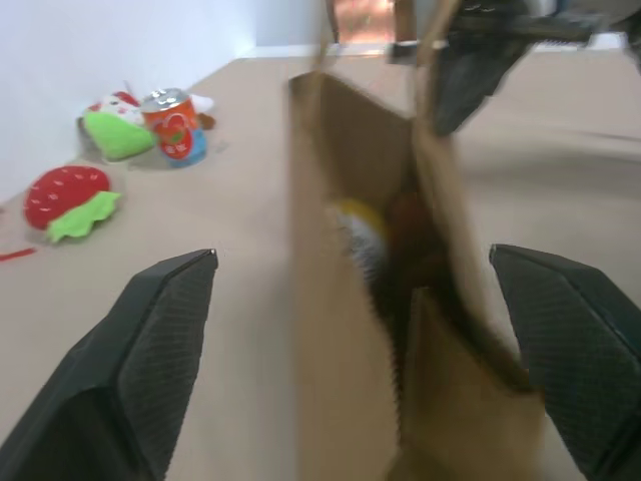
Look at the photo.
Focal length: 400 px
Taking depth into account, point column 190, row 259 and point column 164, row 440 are 3.7 centimeters apart.
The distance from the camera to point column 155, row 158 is 54.9 centimeters.
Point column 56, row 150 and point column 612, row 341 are 68.2 centimeters apart.
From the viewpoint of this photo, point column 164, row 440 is 6.9 centimeters away.
